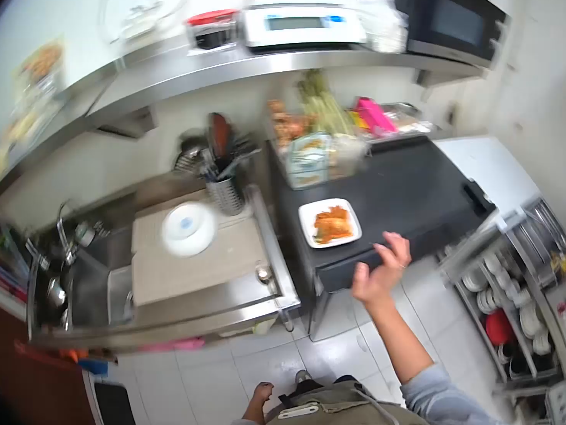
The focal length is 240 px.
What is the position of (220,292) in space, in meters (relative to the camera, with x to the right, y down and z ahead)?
(-0.212, 0.265, 0.738)

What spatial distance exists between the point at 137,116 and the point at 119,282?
80.0cm

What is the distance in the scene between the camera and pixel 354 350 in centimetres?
121.7

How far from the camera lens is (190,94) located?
69.4cm

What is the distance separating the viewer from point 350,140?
1.571 feet

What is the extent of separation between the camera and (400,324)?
1.191 ft

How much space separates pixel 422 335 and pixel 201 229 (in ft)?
4.966

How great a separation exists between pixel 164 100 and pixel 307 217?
2.059ft

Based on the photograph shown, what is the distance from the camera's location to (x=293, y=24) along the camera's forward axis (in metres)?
0.358

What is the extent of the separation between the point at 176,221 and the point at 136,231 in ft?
0.664

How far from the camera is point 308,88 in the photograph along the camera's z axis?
0.531 metres

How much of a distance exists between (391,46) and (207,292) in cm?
88.9

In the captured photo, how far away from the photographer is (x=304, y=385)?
105.7cm

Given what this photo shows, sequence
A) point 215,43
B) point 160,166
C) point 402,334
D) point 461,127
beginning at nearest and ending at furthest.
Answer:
point 402,334
point 215,43
point 160,166
point 461,127

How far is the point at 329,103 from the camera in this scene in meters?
0.516

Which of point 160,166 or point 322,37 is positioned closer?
point 322,37

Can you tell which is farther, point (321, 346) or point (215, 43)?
point (321, 346)

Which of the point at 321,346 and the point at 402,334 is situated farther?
the point at 321,346

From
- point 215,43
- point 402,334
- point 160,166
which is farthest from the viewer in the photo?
point 160,166

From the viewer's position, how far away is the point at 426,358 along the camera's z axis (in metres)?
0.321

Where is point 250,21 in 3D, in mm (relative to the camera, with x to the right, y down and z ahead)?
(-76, -368, 346)

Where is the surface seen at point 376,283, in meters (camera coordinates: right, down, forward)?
(0.146, 0.114, 0.343)

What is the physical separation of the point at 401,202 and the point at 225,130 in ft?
1.932
